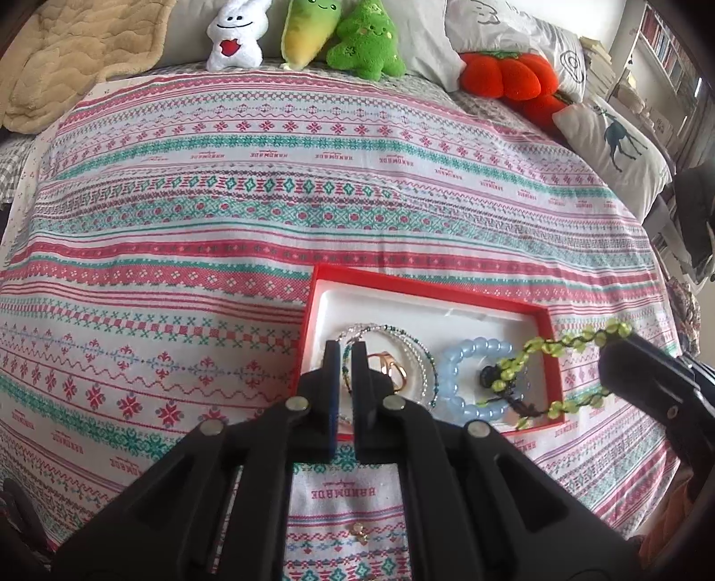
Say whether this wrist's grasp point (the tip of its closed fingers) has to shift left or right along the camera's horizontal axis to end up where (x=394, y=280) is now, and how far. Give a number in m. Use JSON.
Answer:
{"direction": "right", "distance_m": 0.029}

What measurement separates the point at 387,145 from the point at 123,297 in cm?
30.3

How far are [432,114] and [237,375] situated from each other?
397 millimetres

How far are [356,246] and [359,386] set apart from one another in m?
0.147

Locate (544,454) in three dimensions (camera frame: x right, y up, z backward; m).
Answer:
(0.171, -0.149, -0.155)

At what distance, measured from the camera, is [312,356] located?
139mm

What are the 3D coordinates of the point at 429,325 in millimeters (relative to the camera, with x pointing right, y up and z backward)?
(52, -27, -164)

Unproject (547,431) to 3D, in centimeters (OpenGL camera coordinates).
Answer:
(17.6, -13.0, -16.5)

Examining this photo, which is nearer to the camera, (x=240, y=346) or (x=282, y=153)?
(x=240, y=346)

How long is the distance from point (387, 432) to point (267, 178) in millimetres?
223

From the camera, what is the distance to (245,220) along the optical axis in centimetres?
20.0

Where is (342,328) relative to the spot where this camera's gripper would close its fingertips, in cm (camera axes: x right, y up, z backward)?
(-0.2, 0.9, -2.3)

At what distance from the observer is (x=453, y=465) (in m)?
0.062

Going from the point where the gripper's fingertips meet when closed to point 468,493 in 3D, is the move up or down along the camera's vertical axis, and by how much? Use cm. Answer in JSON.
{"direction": "down", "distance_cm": 2.0}

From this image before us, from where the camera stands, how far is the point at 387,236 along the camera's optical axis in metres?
0.225

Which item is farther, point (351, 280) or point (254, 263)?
point (254, 263)

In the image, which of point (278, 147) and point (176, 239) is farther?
point (278, 147)

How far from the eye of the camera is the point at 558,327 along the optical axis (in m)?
0.220

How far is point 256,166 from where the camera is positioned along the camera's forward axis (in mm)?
232

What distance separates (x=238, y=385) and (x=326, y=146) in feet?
0.834

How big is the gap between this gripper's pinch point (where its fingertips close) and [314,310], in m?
0.033

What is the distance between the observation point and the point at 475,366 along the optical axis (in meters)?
0.156

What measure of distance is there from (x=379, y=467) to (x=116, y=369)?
17.9 cm

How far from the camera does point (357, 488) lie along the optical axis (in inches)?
5.33

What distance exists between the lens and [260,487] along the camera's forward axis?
0.151 ft

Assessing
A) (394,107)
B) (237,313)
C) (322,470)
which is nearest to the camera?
(322,470)

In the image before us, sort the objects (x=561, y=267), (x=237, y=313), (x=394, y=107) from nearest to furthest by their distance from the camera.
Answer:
(x=237, y=313) < (x=561, y=267) < (x=394, y=107)
